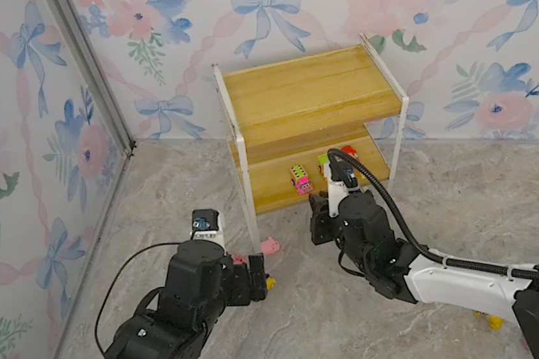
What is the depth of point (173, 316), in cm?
57.7
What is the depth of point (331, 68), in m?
0.896
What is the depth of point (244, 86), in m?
0.872
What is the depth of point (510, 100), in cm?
117.8
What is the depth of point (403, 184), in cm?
115.8
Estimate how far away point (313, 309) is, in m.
0.950
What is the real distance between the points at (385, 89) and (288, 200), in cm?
27.2
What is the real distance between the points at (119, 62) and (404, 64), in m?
0.641
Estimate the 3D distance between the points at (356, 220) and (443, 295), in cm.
15.6
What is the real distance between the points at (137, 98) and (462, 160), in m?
0.813
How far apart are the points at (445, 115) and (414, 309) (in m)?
0.513
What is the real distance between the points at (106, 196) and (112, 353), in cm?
76.7
